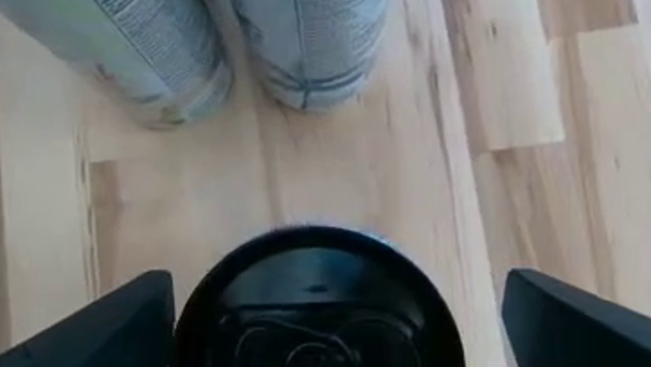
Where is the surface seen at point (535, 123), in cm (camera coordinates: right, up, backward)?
(9.5, 2.7, -27.3)

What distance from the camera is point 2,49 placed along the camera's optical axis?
28.0cm

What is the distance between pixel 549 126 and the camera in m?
0.273

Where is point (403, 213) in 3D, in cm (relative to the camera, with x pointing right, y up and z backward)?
(3.5, -1.4, -26.7)

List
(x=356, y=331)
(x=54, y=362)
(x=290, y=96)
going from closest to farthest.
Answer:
(x=54, y=362) < (x=356, y=331) < (x=290, y=96)

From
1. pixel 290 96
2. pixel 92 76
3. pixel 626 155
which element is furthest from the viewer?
pixel 626 155

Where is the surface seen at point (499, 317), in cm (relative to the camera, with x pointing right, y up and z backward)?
(7.6, -5.9, -26.0)

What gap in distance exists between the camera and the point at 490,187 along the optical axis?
0.269 metres

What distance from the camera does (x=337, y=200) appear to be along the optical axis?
268 mm

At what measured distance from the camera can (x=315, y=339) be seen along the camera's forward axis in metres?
0.108

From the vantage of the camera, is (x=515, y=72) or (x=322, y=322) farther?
(x=515, y=72)

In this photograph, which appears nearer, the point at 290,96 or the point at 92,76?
the point at 92,76

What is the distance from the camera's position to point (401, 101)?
0.275m

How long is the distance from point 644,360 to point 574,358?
0.047 ft

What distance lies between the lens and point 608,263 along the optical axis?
0.263 metres

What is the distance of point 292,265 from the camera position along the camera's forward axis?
0.112m

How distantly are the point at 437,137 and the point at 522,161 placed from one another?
0.039 m

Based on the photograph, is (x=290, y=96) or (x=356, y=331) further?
(x=290, y=96)

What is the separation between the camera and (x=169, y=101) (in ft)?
0.760

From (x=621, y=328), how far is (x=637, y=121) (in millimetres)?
223

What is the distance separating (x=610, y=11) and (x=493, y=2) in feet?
0.177

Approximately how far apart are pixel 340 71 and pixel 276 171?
67 millimetres
